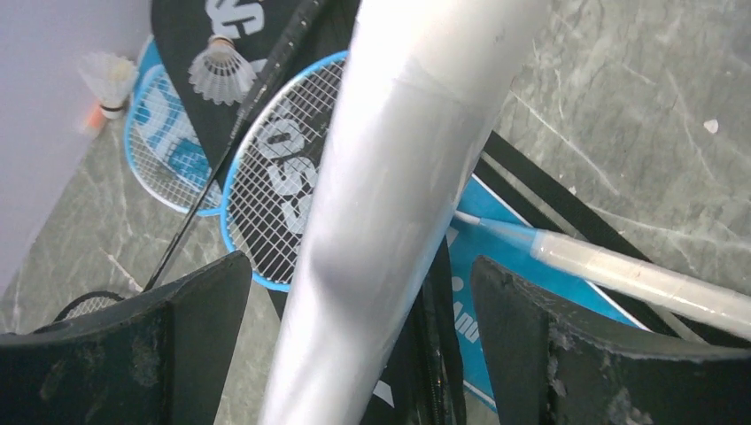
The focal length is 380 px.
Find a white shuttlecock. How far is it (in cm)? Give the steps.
Position in the image: (222, 74)
Endpoints: (204, 98), (238, 53)
Apparent span = √((238 − 204)² + (98 − 53)²) = 56 px
Physical span ≈ 6.1 cm
Depth = focal length × physical span / apparent span = 380 × 6.1 / 56 = 41.4 cm
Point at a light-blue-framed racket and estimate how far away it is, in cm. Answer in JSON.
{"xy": [165, 157], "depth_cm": 44.8}
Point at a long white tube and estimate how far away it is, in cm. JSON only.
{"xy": [437, 49], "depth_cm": 12.1}
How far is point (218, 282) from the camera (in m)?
0.12
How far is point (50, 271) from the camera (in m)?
0.51
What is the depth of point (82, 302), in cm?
45.3
